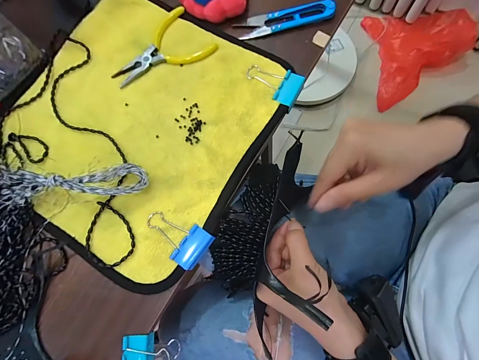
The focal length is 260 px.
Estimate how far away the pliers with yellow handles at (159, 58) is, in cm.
30.3
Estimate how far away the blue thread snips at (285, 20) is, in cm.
30.9
